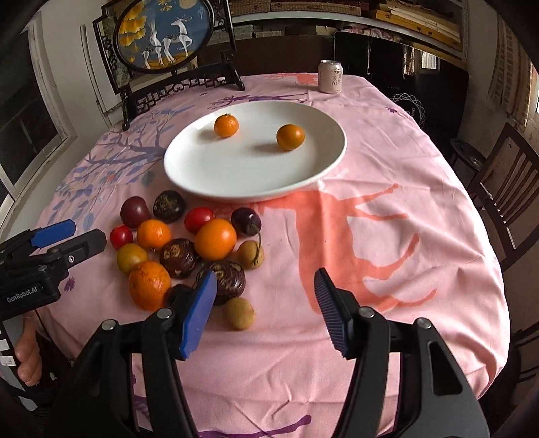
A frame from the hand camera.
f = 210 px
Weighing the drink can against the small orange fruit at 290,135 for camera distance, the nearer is the small orange fruit.
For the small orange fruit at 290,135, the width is 4.0 cm.
